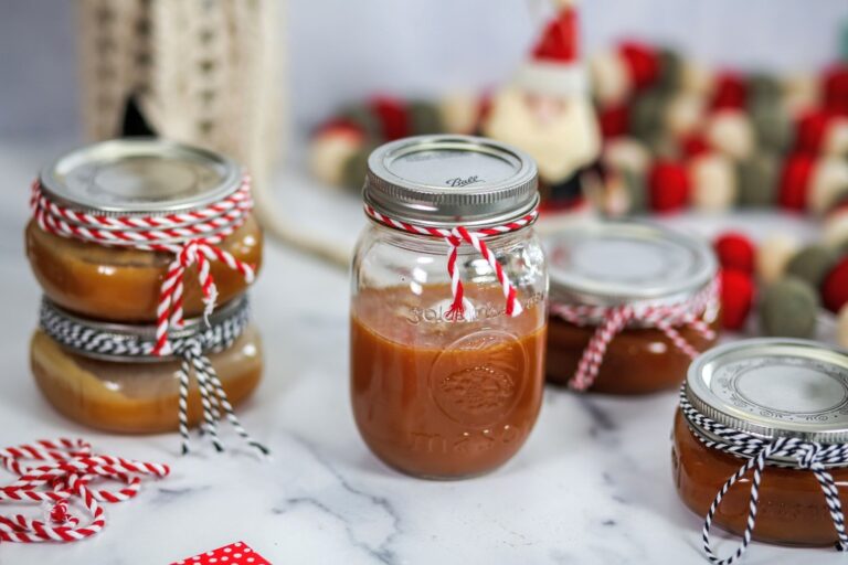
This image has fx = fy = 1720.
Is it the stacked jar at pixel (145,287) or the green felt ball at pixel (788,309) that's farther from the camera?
green felt ball

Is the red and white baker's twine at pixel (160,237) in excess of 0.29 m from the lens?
Yes

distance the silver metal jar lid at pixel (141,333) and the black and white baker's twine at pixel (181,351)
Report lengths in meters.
0.02

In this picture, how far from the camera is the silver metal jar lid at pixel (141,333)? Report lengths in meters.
0.72

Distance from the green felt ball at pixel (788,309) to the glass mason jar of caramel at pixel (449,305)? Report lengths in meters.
0.21

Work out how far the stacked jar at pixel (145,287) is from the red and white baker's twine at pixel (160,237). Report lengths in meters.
0.02

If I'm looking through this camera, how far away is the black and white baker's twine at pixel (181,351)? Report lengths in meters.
0.73

